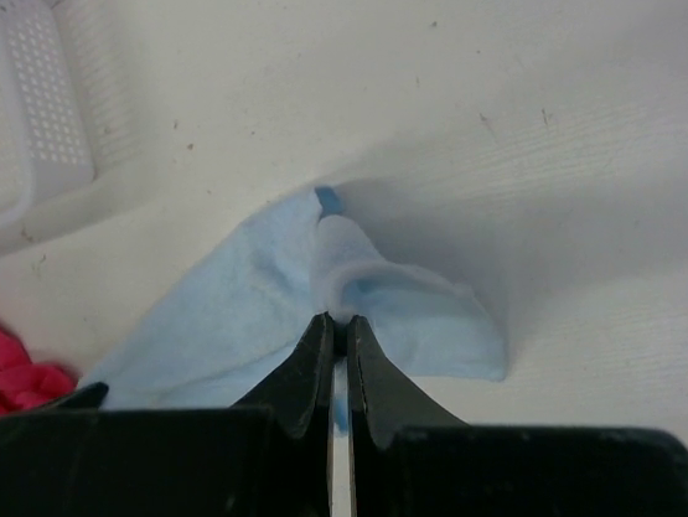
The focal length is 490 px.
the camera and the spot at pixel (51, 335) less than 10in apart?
no

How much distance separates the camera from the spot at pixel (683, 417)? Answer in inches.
Roughly 13.4in from the viewpoint.

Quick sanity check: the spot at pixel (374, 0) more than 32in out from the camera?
no

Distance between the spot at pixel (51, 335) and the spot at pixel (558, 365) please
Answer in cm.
Straight line: 56.1cm.

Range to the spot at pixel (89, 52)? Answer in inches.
19.6in.

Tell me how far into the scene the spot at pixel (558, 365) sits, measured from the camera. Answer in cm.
It's about 36.9cm away.

